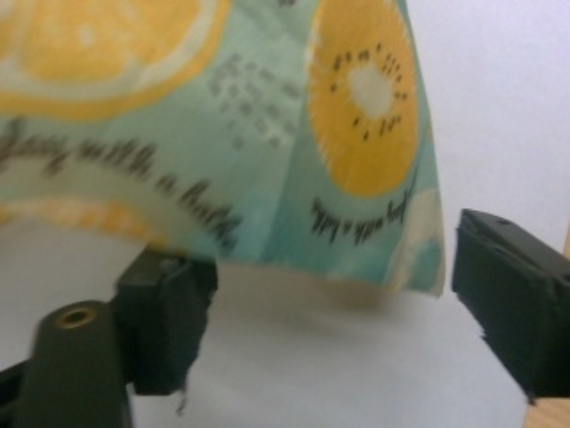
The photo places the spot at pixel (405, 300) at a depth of 16.9 cm.
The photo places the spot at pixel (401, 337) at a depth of 16.4 cm.
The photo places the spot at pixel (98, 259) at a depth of 16.1 cm.
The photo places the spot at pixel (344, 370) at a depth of 15.8 cm.
